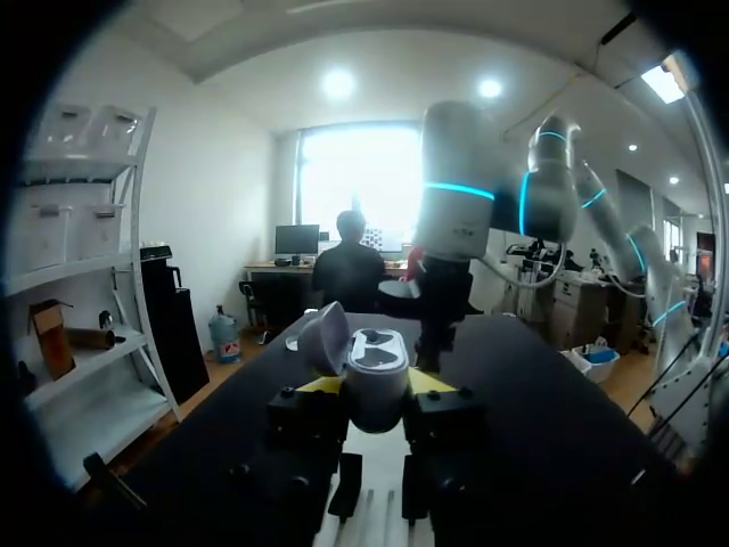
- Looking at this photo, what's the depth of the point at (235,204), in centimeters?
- Somewhere near 211.6 centimeters.
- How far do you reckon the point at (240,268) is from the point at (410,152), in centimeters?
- Best guess: 238.9 centimeters.
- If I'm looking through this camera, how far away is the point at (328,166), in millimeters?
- About 2777 millimeters.
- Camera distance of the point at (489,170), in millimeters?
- Roughly 226 millimeters from the viewpoint.
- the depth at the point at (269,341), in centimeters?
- 216.5 centimeters, roughly.
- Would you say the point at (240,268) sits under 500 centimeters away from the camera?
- yep
